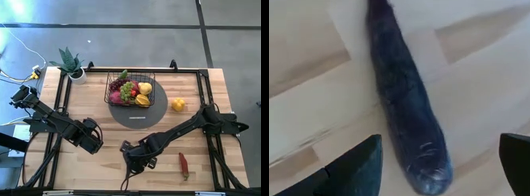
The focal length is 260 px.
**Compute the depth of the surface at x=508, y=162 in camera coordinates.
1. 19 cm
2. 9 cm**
2

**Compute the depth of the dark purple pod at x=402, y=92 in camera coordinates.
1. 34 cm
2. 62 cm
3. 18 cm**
3

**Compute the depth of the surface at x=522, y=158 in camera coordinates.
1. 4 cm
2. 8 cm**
2

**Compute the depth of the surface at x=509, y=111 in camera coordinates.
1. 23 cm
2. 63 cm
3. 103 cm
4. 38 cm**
1

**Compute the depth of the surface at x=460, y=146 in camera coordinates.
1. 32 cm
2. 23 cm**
2

